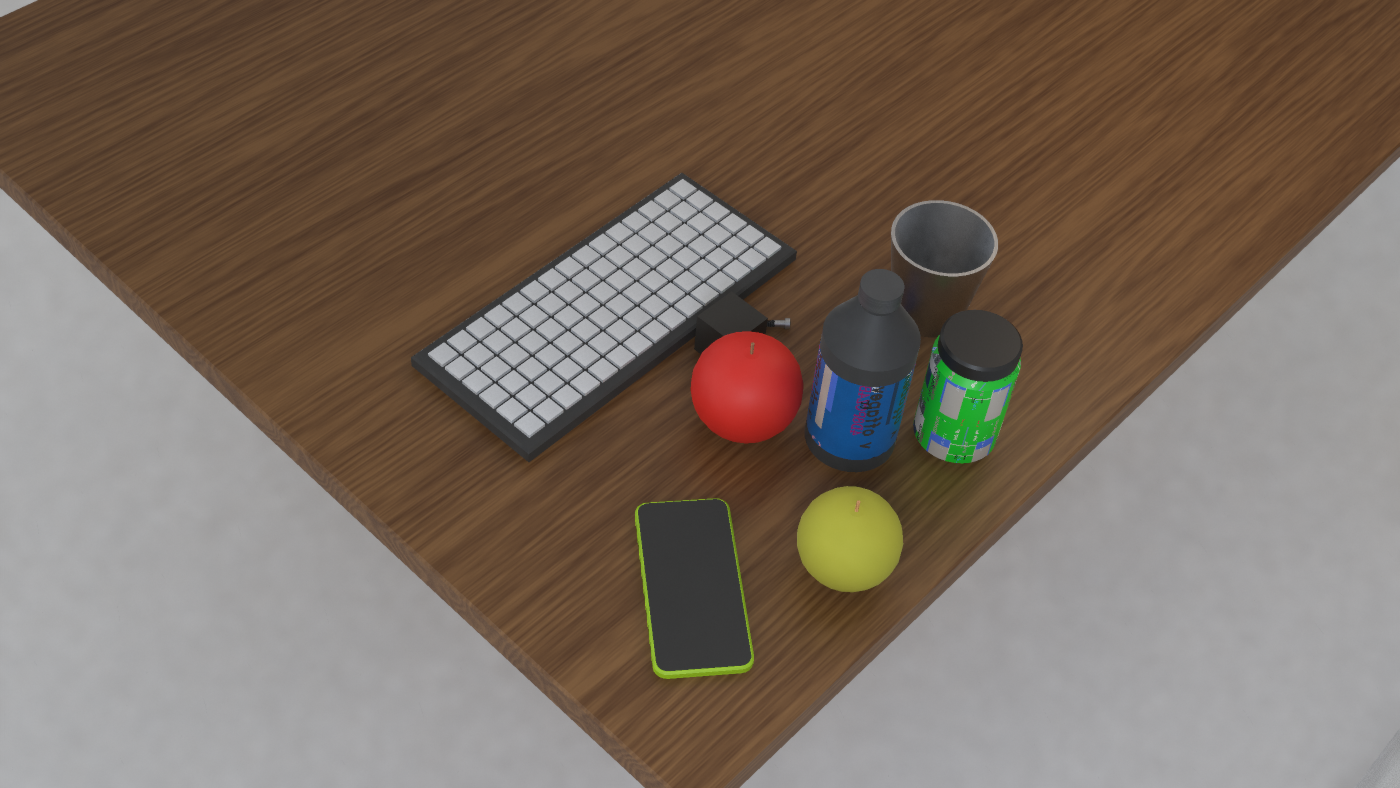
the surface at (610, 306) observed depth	1.27 meters.
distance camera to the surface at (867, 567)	1.09 meters.
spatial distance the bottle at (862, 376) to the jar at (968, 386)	0.08 meters.
